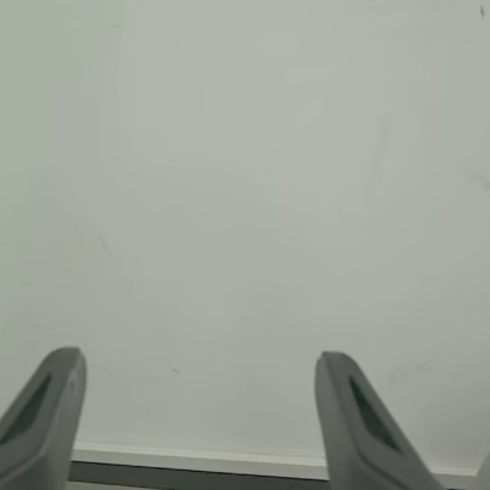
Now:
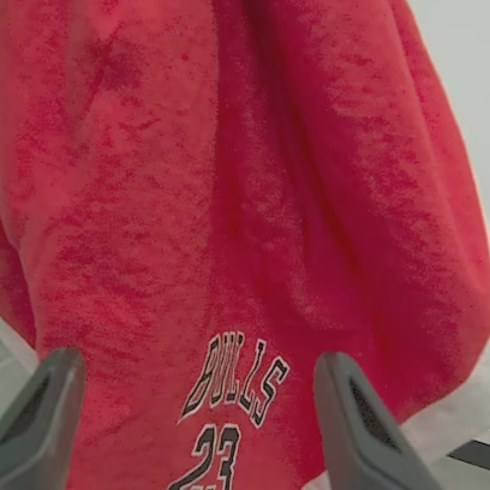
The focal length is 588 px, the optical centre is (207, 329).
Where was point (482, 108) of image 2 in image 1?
[147, 183]
